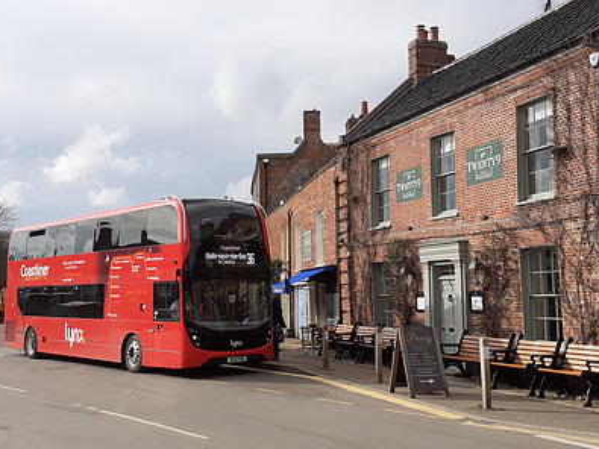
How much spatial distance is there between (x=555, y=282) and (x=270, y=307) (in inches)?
250

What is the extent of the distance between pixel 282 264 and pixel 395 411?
19636 millimetres

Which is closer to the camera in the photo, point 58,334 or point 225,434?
point 225,434

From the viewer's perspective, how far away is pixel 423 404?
11.7 meters

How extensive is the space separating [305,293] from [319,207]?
3.49m

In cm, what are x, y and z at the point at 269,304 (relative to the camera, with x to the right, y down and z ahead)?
(-71, 185, 1670)

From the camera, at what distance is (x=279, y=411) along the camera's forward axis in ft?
35.6

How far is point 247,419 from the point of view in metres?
10.1

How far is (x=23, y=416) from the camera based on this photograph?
10257 millimetres

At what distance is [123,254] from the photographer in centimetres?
1722

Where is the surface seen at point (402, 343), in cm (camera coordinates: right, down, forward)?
(178, 206, 1252)

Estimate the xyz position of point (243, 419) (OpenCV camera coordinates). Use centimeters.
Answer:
(-79, 274, 1008)

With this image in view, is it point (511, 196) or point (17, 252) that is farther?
point (17, 252)

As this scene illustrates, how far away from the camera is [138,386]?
1417 cm

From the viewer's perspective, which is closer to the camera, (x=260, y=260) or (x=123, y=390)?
(x=123, y=390)

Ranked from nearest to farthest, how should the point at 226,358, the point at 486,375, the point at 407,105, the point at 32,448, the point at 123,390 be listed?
the point at 32,448, the point at 486,375, the point at 123,390, the point at 226,358, the point at 407,105

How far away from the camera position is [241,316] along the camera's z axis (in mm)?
16136

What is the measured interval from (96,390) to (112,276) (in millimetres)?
4585

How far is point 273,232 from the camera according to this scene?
35.2 metres

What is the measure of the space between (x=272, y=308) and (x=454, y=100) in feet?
20.9

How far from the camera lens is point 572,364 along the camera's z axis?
40.5ft

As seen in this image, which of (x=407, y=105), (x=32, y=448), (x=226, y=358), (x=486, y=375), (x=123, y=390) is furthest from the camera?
(x=407, y=105)

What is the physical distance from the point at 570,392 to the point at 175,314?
26.1ft
